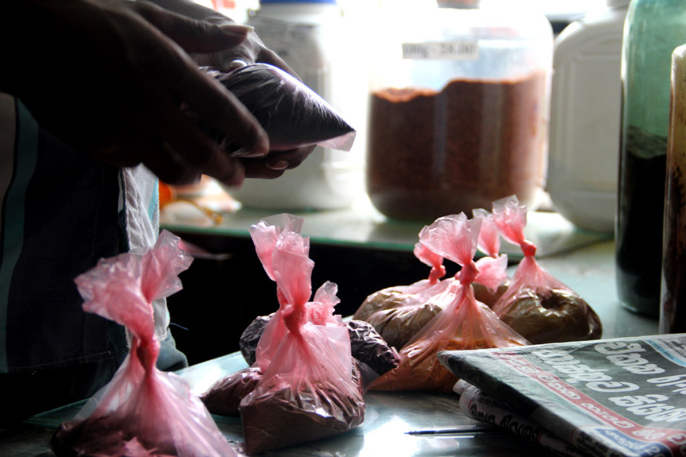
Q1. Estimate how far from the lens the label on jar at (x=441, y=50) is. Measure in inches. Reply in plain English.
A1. Somewhere near 52.5 inches.

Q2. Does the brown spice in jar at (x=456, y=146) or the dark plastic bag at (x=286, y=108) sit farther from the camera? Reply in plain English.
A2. the brown spice in jar

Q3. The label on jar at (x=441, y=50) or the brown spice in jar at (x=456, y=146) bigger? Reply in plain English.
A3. Larger one: the brown spice in jar.

